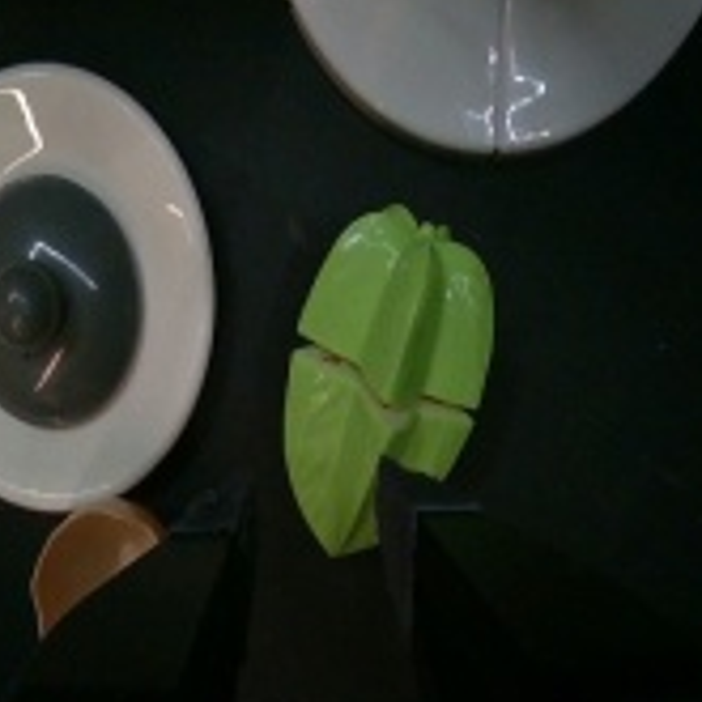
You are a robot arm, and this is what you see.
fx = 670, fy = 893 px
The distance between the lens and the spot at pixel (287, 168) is 21.3 cm.
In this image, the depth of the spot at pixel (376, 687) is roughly 21.5 cm.
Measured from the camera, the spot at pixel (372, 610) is 21.4 cm away.
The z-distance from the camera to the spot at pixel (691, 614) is 21.8 cm.
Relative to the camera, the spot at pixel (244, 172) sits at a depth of 21.3 cm.
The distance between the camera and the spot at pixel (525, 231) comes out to 21.6 cm.
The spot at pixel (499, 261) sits 21.6 cm from the camera.
